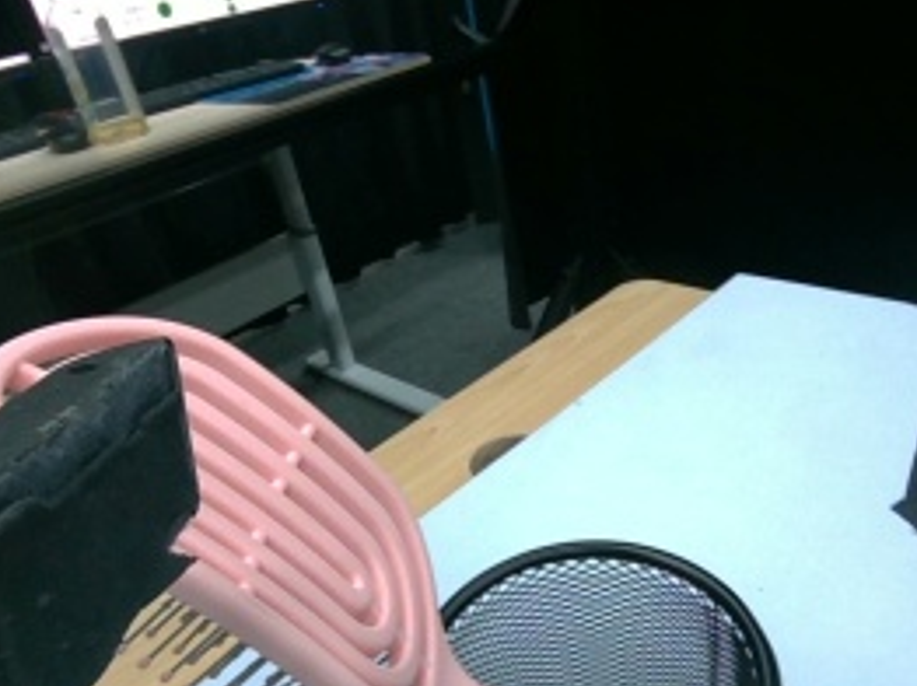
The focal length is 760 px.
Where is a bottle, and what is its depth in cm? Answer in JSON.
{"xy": [92, 96], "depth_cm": 106.9}
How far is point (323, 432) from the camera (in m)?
0.186
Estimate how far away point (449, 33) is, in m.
2.155
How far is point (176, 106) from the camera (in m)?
1.297
